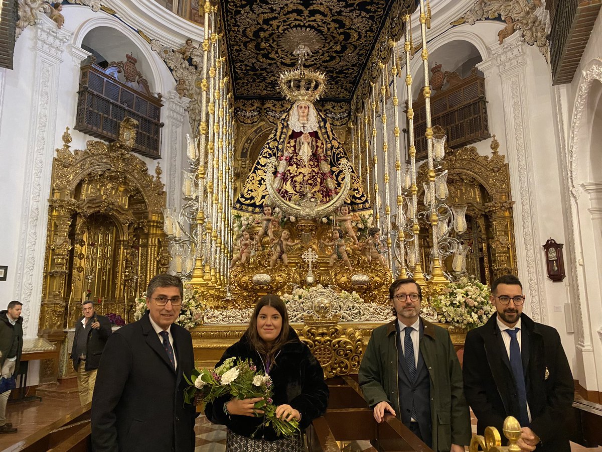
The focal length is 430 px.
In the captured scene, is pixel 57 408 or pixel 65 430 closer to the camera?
pixel 65 430

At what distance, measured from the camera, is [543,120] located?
9.74 m

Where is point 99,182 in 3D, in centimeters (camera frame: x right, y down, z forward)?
(-514, -111, 1101)

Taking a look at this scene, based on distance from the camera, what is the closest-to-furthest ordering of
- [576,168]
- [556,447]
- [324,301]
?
[556,447] < [324,301] < [576,168]

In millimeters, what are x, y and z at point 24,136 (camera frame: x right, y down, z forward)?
(-5825, -1889, 9102)

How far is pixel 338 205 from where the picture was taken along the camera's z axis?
7.78m

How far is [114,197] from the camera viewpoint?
37.4ft

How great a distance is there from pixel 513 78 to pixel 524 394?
9.92 meters

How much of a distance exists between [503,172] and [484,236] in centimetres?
173

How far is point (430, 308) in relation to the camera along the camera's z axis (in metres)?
5.84

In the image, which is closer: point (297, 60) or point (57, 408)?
point (57, 408)

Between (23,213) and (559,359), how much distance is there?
9.79m

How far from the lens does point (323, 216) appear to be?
779 centimetres

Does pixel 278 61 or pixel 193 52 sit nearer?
pixel 278 61

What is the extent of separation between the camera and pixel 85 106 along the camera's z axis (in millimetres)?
10336

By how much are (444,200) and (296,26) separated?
461 cm

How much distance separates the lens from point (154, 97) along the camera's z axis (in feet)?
41.3

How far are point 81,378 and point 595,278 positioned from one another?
859 centimetres

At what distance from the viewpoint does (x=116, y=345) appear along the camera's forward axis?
220 centimetres

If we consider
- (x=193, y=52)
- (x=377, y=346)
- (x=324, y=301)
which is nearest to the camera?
(x=377, y=346)

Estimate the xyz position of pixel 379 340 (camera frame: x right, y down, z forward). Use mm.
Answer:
(516, 754, 2852)

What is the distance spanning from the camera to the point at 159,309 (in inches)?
93.0

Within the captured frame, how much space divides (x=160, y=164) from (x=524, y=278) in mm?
10069
